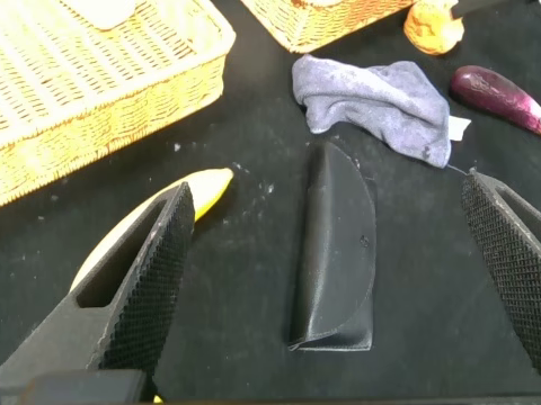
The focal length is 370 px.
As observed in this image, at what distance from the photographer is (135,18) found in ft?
1.23

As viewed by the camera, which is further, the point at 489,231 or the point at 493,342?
the point at 493,342

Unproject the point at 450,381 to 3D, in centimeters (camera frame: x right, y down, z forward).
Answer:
(15.3, 15.3, 29.7)

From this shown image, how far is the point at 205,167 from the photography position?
329 millimetres

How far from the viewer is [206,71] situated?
321 mm

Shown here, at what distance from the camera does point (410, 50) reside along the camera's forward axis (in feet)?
1.54

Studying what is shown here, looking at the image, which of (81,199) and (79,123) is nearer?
(79,123)

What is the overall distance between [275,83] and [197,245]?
0.643ft

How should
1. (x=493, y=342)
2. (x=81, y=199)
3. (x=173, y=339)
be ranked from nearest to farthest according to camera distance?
(x=173, y=339)
(x=81, y=199)
(x=493, y=342)

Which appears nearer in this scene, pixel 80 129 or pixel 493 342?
pixel 80 129

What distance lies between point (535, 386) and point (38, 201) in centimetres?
45.1

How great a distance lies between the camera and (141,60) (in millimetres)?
355

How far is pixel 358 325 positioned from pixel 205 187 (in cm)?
16.4

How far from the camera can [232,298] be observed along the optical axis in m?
0.29

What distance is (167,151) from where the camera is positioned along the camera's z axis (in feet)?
1.07

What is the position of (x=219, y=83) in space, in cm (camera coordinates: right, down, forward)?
(-4.8, -11.4, 35.4)

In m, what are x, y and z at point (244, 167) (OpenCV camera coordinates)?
(-0.023, -0.033, 0.338)

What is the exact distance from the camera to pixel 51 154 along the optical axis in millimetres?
272

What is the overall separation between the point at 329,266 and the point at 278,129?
15.4cm

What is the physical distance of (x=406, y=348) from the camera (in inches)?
11.86

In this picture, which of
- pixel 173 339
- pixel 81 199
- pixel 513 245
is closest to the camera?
pixel 513 245

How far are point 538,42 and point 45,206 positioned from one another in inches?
28.26

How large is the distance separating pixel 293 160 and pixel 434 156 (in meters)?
0.16
